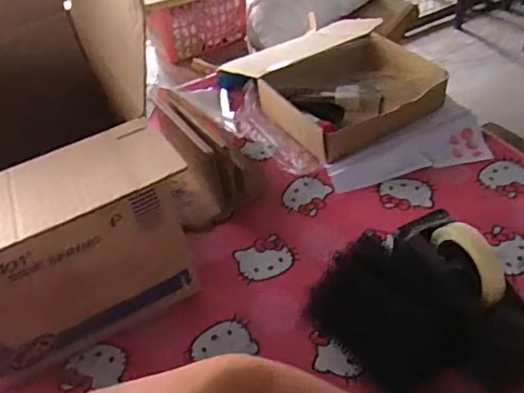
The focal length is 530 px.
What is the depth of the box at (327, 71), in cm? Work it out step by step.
Endpoints: (219, 68), (447, 81)
Actual size ~ 42.5 cm
Apparent size = sqrt((447 - 219)**2 + (81 - 68)**2) = 228 px
Distance = focal length * actual size / apparent size = 530 * 42.5 / 228 = 98.8 cm
